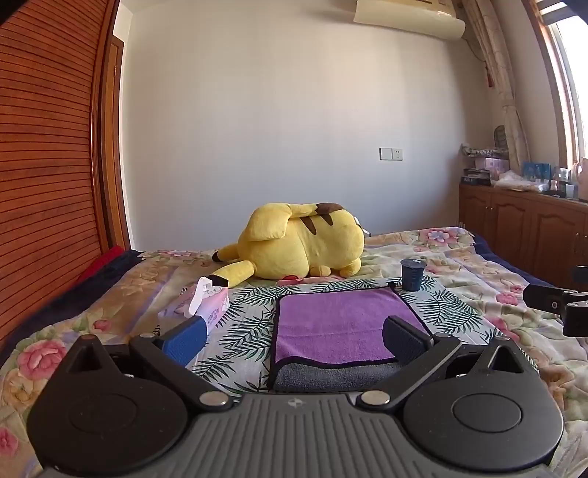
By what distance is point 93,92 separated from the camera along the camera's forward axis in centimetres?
62.1

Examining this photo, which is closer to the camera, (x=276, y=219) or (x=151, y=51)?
(x=276, y=219)

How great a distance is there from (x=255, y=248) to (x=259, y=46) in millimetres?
1542

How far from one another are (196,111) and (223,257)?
3.958 ft

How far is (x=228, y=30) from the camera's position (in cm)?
137.1

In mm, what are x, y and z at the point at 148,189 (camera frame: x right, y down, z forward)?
(-1026, -450, 1664)

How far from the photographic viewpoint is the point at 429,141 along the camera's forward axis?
5.414 feet

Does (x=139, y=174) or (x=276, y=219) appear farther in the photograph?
(x=139, y=174)

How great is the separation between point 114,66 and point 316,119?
5.047 ft

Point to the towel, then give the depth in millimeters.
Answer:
(336, 323), 495 millimeters

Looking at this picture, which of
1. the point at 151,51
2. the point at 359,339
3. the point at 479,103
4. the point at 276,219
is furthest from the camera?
the point at 479,103

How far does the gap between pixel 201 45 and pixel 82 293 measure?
5.773 feet

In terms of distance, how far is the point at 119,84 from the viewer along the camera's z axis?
1.373 m

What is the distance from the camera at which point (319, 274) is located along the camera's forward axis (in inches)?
31.23

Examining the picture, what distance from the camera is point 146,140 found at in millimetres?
1563

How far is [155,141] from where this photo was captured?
5.155 feet

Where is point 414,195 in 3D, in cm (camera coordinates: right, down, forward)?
(81.8, -41.4, 175.7)

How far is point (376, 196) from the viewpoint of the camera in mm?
1753
